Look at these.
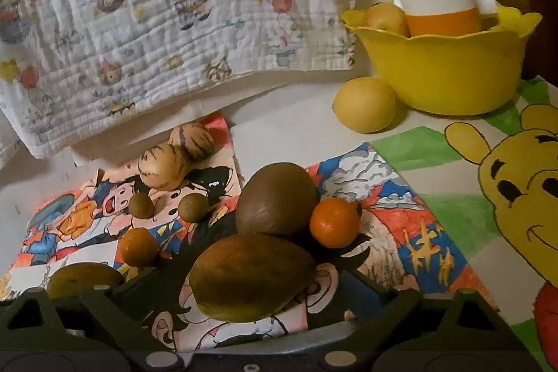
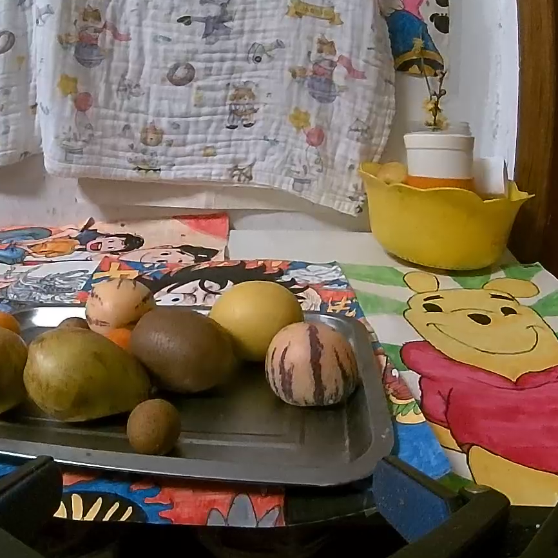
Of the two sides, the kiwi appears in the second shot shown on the left.
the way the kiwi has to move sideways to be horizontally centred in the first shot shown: right.
